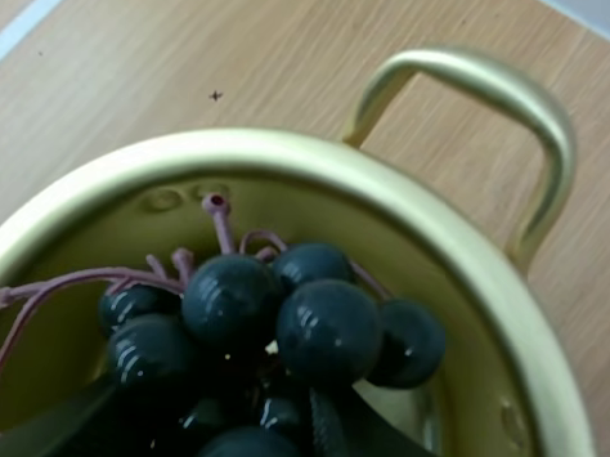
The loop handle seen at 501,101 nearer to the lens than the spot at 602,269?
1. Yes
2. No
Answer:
1.
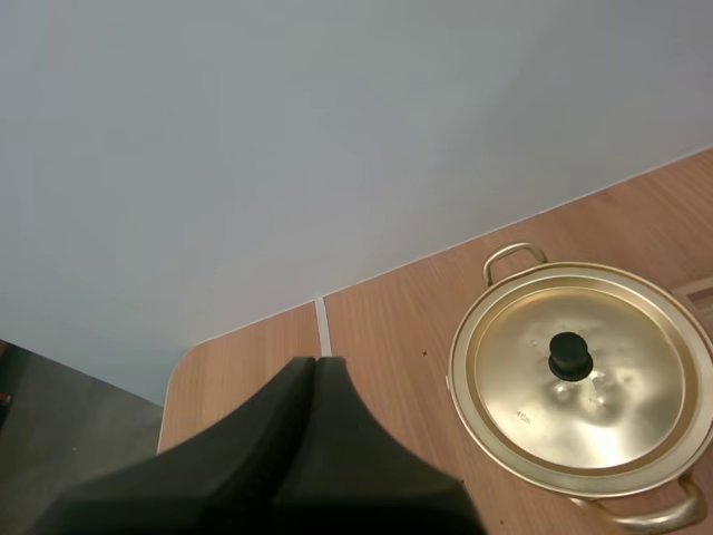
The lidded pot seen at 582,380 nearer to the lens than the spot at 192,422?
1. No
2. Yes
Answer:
2.
